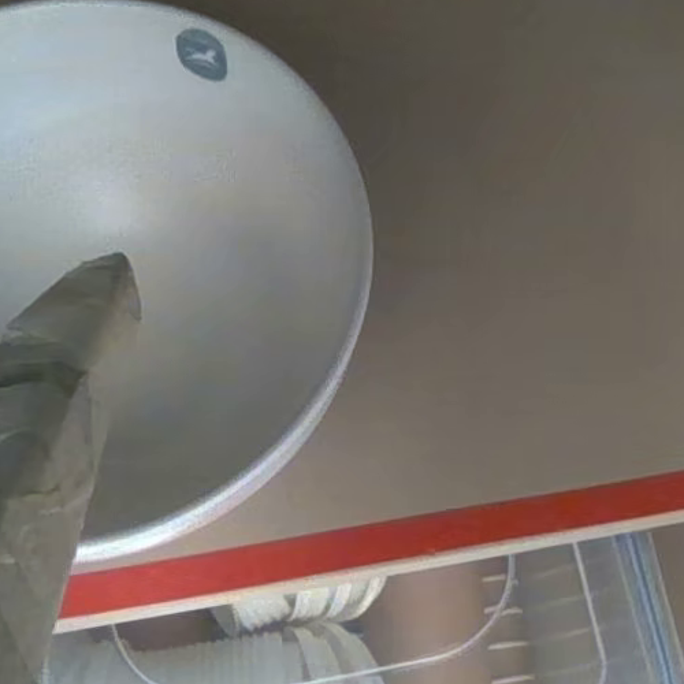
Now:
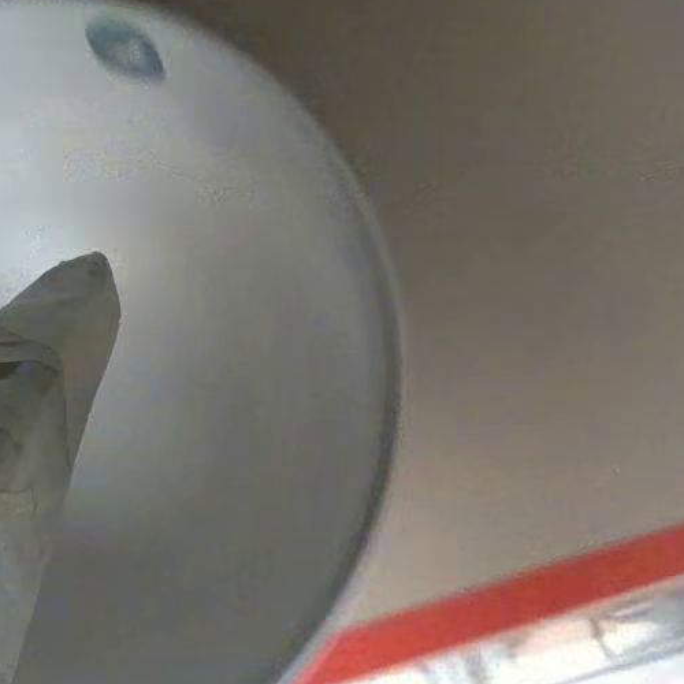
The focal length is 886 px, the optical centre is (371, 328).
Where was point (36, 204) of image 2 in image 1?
[97, 167]
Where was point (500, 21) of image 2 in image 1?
[474, 114]
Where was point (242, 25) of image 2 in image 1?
hidden
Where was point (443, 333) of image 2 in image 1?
[394, 328]
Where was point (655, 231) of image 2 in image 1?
[569, 282]
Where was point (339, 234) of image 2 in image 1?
[340, 199]
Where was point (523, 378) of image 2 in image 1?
[451, 371]
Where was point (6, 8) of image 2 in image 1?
[126, 8]
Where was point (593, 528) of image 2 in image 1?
[488, 490]
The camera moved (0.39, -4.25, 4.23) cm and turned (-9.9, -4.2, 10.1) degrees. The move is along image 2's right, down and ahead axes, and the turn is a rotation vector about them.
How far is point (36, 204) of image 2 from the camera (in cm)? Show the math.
In image 1: (97, 167)
Lens distortion: small
Corrected for the turn = (97, 167) rotated by (9.9, 4.2, -10.1) degrees = (119, 55)
Shift in y = 55 - 204 = -149 px
Pixels from centre = 55 - 328 = -273 px
Depth = (focal length × move down - pixels from centre × move ahead) / shift = (886 × (-4.25) - (-273) × 4.23) / (-149) = (-3765.5 - (-1154.79)) / (-149) = -2610.71 / (-149) = 17.5 cm
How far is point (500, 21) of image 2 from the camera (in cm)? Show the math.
In image 1: (474, 114)
Lens distortion: small
Corrected for the turn = (474, 114) rotated by (9.9, 4.2, -10.1) degrees = (492, -82)
Shift in y = -82 - 21 = -103 px
Pixels from centre = -82 - 328 = -410 px
Depth = (focal length × move down - pixels from centre × move ahead) / shift = (886 × (-4.25) - (-410) × 4.23) / (-103) = (-3765.5 - (-1734.3)) / (-103) = -2031.2 / (-103) = 19.7 cm
